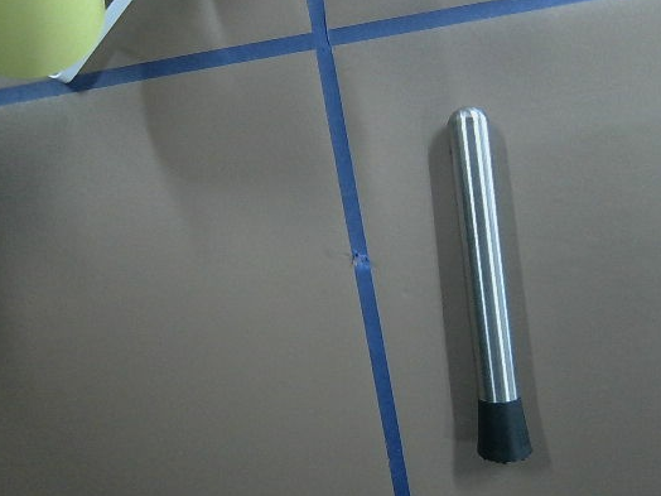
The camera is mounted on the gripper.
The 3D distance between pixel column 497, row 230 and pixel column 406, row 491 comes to 6.9 in.
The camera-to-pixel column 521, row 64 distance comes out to 13.8 in.
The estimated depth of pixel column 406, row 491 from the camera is 14.6 in.
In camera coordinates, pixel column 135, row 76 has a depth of 14.0 in.
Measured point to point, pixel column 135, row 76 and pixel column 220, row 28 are 2.3 in apart.
